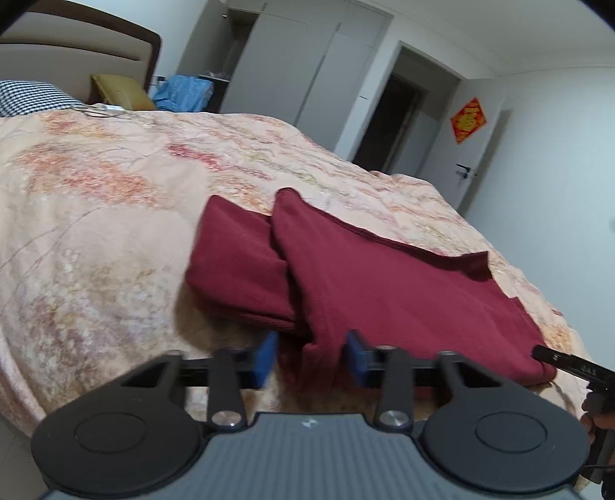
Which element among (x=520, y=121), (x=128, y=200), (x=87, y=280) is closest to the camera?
(x=87, y=280)

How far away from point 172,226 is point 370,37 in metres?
3.193

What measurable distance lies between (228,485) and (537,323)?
2.229 ft

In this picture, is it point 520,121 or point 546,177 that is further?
point 520,121

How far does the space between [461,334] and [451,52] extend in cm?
346.2

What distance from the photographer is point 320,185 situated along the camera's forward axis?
0.712 metres

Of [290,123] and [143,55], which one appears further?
[290,123]

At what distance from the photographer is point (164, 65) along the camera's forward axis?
184.5cm

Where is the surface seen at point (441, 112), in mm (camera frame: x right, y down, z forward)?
(1972, -2343, 3539)

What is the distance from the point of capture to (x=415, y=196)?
1.393m

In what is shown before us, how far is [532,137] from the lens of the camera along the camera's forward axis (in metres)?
1.770

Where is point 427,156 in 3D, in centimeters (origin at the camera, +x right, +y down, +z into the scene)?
(132.9, -126.6, 289.6)

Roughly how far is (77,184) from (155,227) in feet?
0.421

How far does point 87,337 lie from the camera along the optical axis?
0.144 metres

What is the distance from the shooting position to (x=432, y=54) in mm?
2266

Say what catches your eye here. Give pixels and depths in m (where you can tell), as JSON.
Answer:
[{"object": "dark red garment", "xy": [384, 292]}, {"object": "floral peach duvet", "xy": [96, 231], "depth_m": 0.194}]

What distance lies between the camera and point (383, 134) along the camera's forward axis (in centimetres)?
414.8

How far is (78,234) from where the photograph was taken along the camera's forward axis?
183mm
